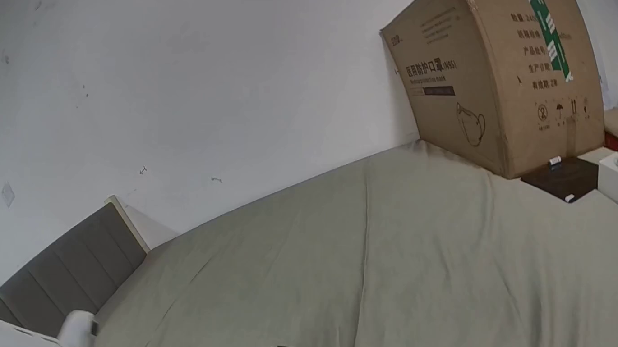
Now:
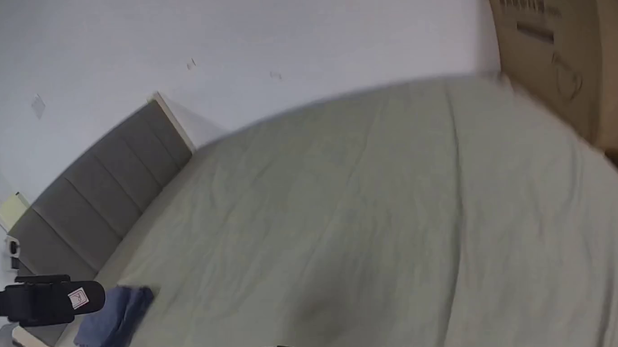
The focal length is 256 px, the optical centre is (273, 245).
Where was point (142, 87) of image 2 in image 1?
[100, 191]
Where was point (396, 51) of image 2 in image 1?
[319, 141]
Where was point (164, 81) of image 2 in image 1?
[119, 184]
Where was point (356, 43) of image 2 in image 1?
[283, 140]
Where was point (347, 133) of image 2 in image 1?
[273, 225]
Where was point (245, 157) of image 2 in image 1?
[189, 256]
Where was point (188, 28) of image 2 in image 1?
[139, 136]
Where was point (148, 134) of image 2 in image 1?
[105, 236]
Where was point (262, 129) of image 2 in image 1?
[206, 229]
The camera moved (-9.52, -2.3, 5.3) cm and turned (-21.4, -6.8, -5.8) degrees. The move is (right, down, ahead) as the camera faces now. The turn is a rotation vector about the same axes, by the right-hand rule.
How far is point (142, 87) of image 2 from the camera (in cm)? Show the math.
Same point in image 1: (100, 191)
Lens distortion: too large to triangulate
Depth ≈ 106.3 cm
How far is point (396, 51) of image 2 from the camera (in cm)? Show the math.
Same point in image 1: (319, 141)
Lens distortion: too large to triangulate
Depth ≈ 70.7 cm
